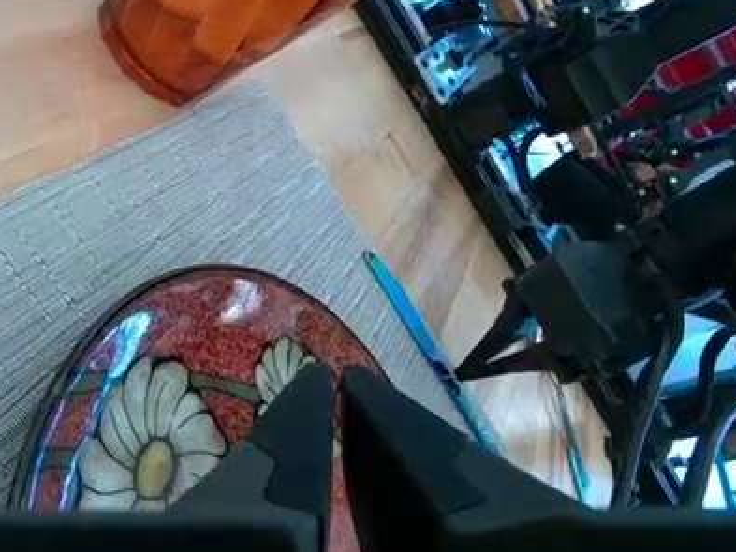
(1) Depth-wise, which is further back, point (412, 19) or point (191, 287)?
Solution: Point (412, 19)
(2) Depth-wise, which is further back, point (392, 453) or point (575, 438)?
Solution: Point (575, 438)
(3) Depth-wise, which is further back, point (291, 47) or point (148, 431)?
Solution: Point (291, 47)
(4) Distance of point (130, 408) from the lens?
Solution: Roughly 193 mm
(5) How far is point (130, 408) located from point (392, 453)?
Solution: Roughly 147 mm
